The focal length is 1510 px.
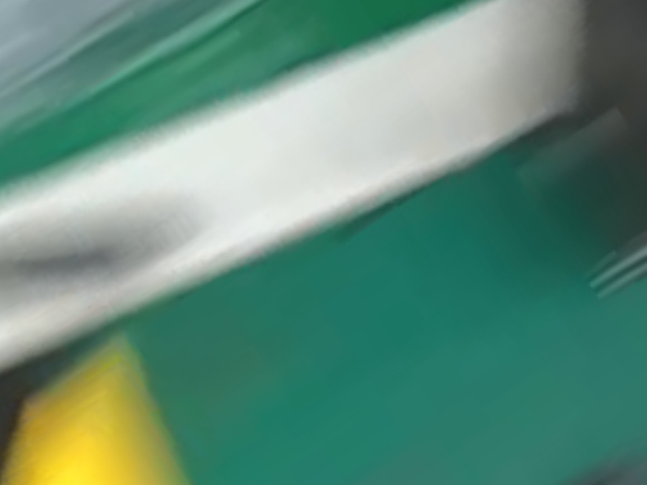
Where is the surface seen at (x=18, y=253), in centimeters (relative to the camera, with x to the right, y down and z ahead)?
(-7.1, 0.3, 35.8)

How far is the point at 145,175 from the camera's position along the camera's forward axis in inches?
14.27

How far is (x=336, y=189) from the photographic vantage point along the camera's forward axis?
0.36 m

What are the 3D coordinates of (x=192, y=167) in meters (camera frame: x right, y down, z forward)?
(-0.031, -0.017, 0.361)

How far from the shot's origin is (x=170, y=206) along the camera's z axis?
358mm

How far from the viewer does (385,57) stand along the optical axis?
36.2 centimetres

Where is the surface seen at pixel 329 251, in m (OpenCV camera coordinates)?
(0.002, 0.002, 0.366)

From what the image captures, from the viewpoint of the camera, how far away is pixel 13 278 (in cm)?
35.4

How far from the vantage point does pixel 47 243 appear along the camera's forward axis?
35.8 cm

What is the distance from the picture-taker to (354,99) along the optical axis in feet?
1.19

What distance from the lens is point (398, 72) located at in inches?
14.27

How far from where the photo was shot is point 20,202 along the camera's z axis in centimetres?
36.6
